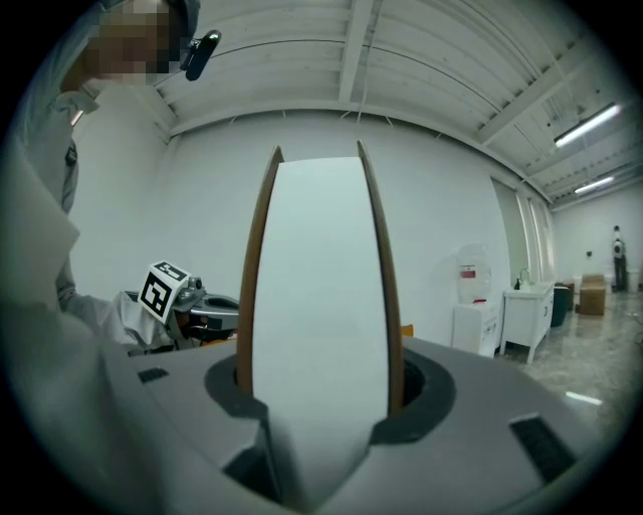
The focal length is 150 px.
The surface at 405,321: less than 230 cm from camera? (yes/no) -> Yes.
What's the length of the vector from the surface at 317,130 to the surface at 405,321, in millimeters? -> Approximately 1812 mm.
